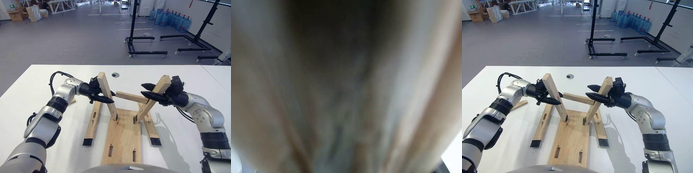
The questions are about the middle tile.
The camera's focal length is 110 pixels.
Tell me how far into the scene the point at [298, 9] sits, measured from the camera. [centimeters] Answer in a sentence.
The point at [298, 9] is at a depth of 11.8cm.

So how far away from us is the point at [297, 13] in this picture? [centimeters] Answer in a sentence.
The point at [297, 13] has a depth from the camera of 12.1cm.

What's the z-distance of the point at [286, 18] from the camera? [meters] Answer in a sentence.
The depth of the point at [286, 18] is 0.125m.

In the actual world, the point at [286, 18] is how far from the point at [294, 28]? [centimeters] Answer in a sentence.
The point at [294, 28] lies at a distance from the point at [286, 18] of about 1.2cm.

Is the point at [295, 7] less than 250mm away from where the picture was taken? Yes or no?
Yes.

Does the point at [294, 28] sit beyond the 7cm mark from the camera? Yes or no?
Yes.

